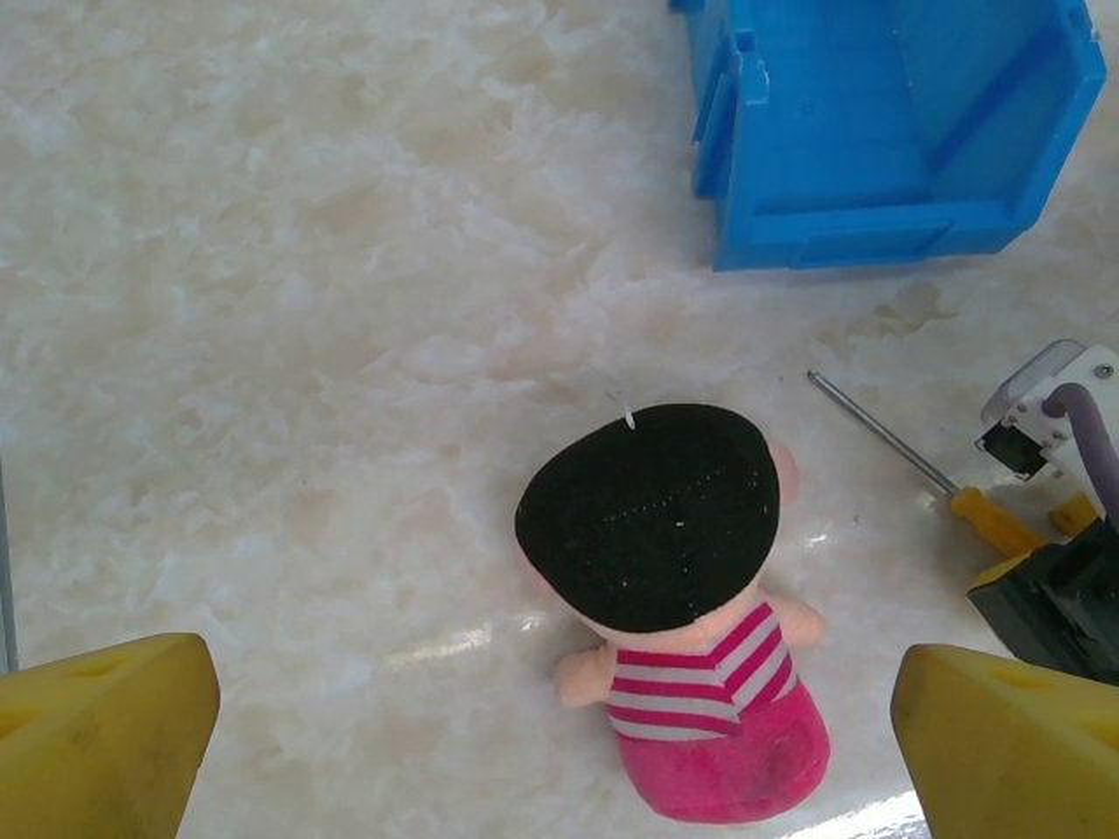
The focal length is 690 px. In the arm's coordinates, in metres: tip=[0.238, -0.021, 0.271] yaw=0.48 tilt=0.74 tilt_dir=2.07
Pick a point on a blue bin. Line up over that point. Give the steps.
Blue bin: at (871, 131)
Going straight down, the gripper lands at: (560, 642)
Gap right in the image ≈ 0.188 m
Gap up in the image ≈ 0.291 m
Image right, in the arm's axes = (cos(yaw), sin(yaw)) = (cos(0.48), sin(0.48)) = (0.887, 0.462)
Image up, in the arm's axes = (-sin(yaw), cos(yaw)) = (-0.462, 0.887)
Move = gap right × image right + gap up × image up = 0.188 × (0.887, 0.462) + 0.291 × (-0.462, 0.887) = (0.032, 0.345) m
New position = tip + move = (0.238, -0.021) + (0.032, 0.345) = (0.270, 0.324) m
Length of the move = √(0.032² + 0.345²) = 0.346 m
Lined up before moving (within 0.02 m)? 0.346 ≥ 0.02, so no
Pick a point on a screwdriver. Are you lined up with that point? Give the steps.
Screwdriver: at (997, 525)
Going straight down, the gripper lands at: (560, 642)
Gap right in the image ≈ 0.218 m
Gap up in the image ≈ 0.055 m
Image right, in the arm's axes = (cos(yaw), sin(yaw)) = (cos(0.48), sin(0.48)) = (0.887, 0.462)
Image up, in the arm's axes = (-sin(yaw), cos(yaw)) = (-0.462, 0.887)
Move = gap right × image right + gap up × image up = 0.218 × (0.887, 0.462) + 0.055 × (-0.462, 0.887) = (0.168, 0.150) m
New position = tip + move = (0.238, -0.021) + (0.168, 0.150) = (0.406, 0.129) m
Length of the move = √(0.168² + 0.150²) = 0.225 m
Lined up (within 0.02 m)? 0.225 ≥ 0.02, so no
